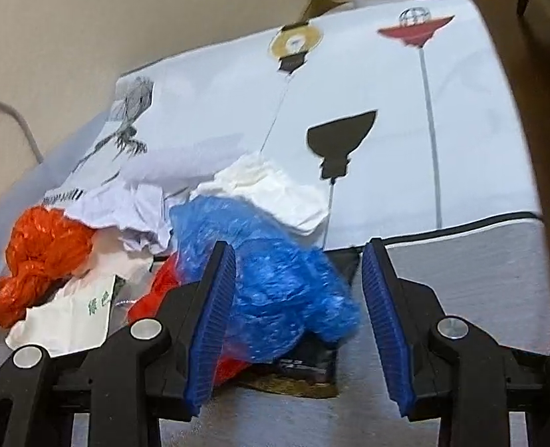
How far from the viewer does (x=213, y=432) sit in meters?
0.178

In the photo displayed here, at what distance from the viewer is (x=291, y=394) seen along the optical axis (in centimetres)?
17.6

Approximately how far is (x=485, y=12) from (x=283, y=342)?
127.1 cm

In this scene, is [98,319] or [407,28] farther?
[407,28]

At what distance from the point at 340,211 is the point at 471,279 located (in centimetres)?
9.2

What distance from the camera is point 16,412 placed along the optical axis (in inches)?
2.36

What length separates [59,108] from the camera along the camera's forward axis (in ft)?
1.498

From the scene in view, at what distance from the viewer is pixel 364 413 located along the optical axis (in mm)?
156

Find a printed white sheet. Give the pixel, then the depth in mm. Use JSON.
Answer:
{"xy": [364, 90], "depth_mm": 313}

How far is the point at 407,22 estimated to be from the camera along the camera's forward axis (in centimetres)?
35.6

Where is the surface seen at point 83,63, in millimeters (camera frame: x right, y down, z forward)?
(-270, -210, 491)

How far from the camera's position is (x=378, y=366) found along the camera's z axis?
0.551ft

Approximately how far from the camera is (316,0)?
134.6 cm

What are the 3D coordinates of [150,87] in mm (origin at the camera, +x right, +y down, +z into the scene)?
(-168, -176, 506)

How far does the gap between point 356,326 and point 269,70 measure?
0.314m

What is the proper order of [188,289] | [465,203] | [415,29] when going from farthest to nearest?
[415,29] → [465,203] → [188,289]

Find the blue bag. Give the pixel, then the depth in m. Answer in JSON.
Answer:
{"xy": [271, 283], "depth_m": 0.170}

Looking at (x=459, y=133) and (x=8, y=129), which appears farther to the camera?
(x=8, y=129)

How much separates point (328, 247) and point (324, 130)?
11.3 centimetres
